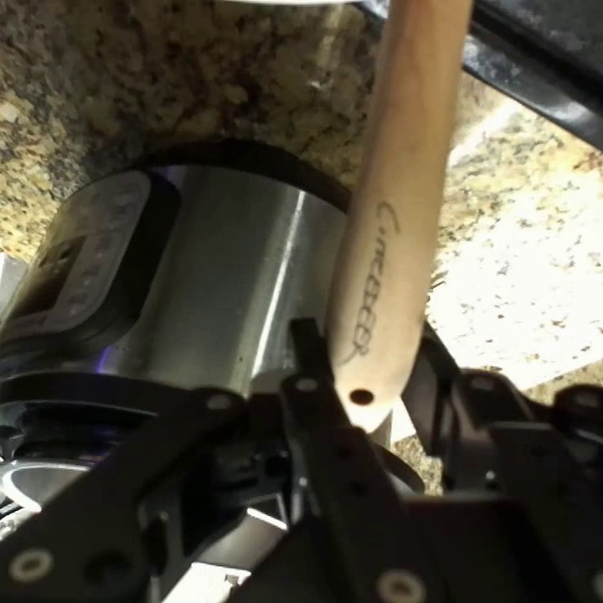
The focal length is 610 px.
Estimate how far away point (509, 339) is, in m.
0.496
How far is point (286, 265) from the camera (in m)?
0.320
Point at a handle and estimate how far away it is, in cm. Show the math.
Position in the image: (385, 262)
Edges: (352, 203), (438, 218)
Span in pixels = √((438 - 352)² + (218 - 203)²) = 87 px
Physical span ≈ 2.1 cm
Depth = focal length · physical span / span in pixels = 610 · 2.1 / 87 = 14.7 cm
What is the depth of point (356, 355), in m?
0.149
